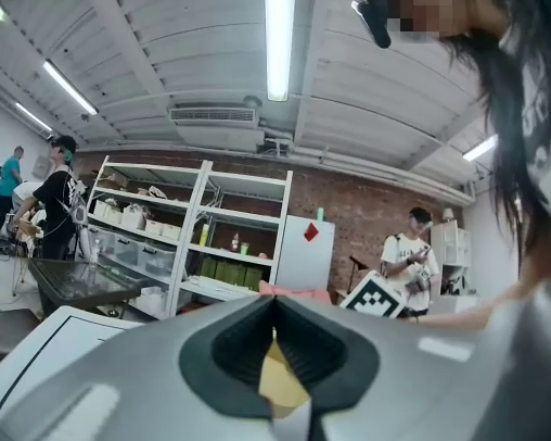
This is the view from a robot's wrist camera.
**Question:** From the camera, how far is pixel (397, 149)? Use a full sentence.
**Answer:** The camera is separated from pixel (397, 149) by 2.15 m.

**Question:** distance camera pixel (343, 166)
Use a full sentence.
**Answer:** From the lens, pixel (343, 166) is about 2.27 m away.

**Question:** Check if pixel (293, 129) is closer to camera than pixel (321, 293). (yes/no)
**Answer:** no

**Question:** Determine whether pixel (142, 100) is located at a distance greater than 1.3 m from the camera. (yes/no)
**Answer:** yes

